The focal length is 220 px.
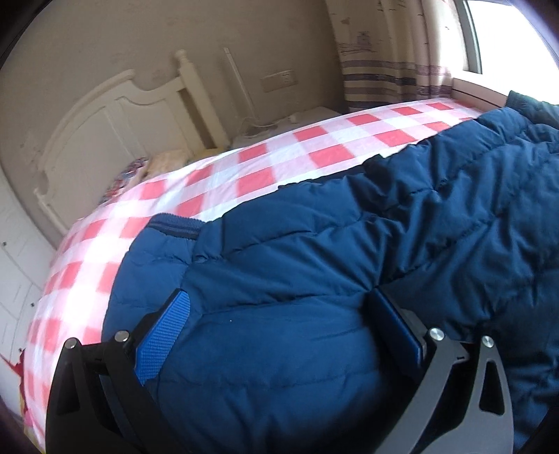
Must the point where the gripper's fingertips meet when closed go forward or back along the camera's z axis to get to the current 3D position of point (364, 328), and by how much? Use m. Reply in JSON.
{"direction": "back", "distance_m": 0.032}

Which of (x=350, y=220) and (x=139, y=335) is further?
(x=350, y=220)

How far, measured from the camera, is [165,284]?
0.393ft

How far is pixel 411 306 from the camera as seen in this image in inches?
3.92

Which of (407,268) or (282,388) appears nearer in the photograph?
(282,388)

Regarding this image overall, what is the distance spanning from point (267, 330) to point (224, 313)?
0.03 m

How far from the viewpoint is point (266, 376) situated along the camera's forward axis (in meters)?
0.08

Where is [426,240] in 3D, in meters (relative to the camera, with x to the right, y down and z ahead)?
(0.092, 0.006, 0.111)

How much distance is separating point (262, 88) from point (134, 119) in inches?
26.94

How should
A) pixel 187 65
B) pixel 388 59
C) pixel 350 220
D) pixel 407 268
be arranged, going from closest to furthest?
1. pixel 407 268
2. pixel 350 220
3. pixel 388 59
4. pixel 187 65

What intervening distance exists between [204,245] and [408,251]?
0.432ft

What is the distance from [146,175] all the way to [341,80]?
3.597 feet

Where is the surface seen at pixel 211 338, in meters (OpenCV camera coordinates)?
(-0.036, 0.059, 0.103)

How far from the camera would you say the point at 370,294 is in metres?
0.11

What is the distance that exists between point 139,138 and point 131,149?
0.08 m

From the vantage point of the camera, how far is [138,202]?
37.7 cm

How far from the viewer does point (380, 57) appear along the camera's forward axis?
564 millimetres

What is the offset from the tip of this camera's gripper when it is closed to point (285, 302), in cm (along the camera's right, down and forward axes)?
(0.4, 0.6, -1.3)

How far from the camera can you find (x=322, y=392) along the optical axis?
0.246 ft

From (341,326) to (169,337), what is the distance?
3.44 inches

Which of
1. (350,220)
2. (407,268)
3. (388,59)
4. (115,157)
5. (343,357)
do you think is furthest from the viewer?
(115,157)

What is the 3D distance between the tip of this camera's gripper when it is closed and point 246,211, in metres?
0.05

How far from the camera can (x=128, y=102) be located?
0.76 metres

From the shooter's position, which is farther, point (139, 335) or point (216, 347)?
point (216, 347)

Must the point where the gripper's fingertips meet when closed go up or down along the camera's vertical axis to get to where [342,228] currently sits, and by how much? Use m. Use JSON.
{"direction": "up", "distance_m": 0.036}

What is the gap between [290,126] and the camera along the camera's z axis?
87.9 centimetres

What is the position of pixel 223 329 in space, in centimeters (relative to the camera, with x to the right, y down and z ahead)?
(-3.0, 5.4, 10.8)
